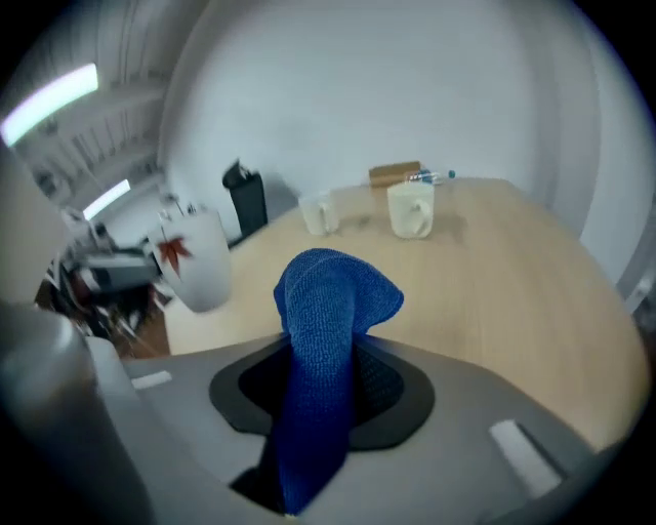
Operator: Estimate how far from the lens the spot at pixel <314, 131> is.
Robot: about 73.2 centimeters
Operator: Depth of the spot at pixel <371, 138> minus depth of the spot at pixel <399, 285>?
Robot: about 43.0 centimeters
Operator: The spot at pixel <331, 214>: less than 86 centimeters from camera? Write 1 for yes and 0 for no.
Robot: 1
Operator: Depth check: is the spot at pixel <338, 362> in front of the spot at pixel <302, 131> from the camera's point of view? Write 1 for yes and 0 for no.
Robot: 1
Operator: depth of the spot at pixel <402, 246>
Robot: about 26.9 centimeters
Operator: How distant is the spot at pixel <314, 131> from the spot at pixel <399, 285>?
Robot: about 94.0 centimeters
